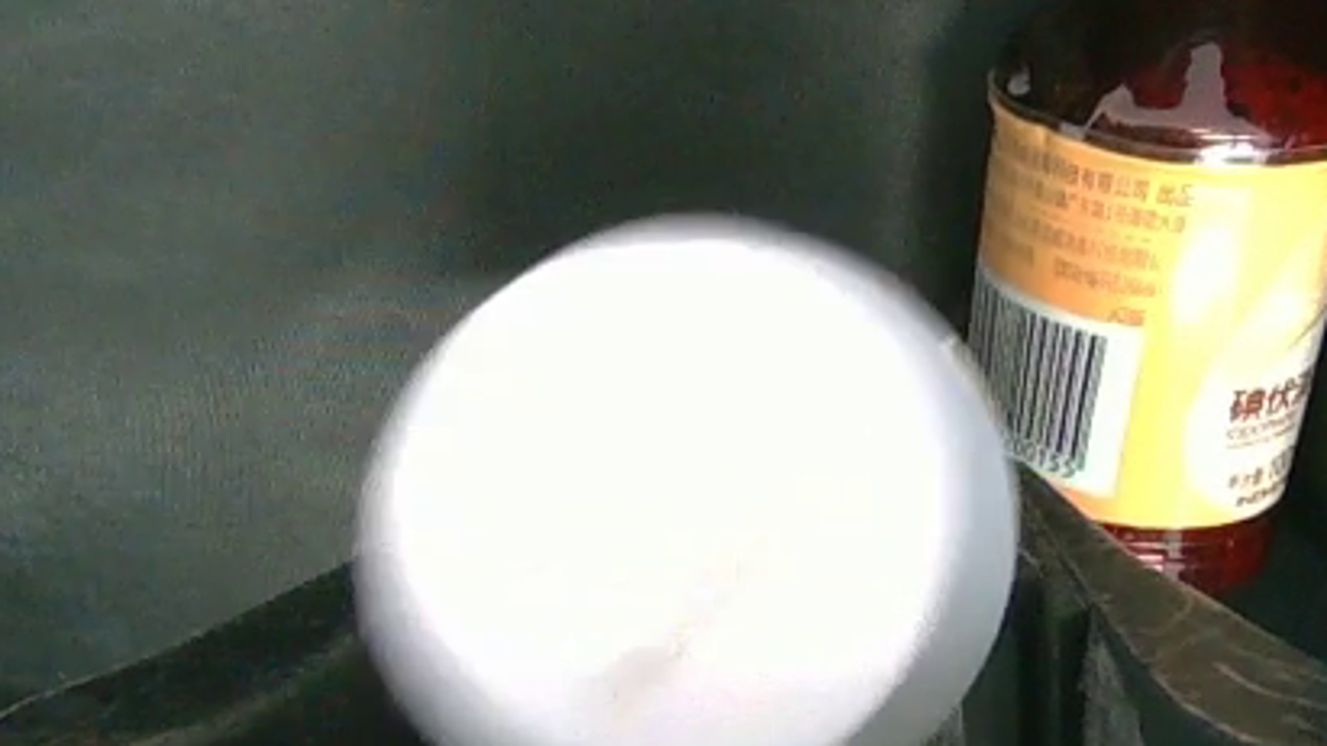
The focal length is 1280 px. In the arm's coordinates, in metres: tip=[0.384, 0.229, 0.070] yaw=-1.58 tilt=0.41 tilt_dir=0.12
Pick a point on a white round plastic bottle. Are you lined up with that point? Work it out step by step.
White round plastic bottle: pixel (686, 573)
Where the gripper would land: (778, 299)
Gap right in the picture ≈ 0.001 m
Gap up in the picture ≈ 0.033 m (as if seen from straight overhead; perspective puts the point's pixel below the landing spot)
Picture right, in the arm's axes = (cos(yaw), sin(yaw)) = (cos(-1.58), sin(-1.58)) = (-0.009, -1.000)
Picture up, in the arm's axes = (-sin(yaw), cos(yaw)) = (1.000, -0.009)
Move = gap right · picture right + gap up · picture up = 0.001 · (-0.009, -1.000) + 0.033 · (1.000, -0.009) = (0.033, -0.001) m
Target = tip + move = (0.384, 0.229) + (0.033, -0.001) = (0.417, 0.228) m
Distance to move = √(0.033² + (-0.001)²) = 0.033 m
Lined up (within 0.02 m)? 0.033 ≥ 0.02, so no
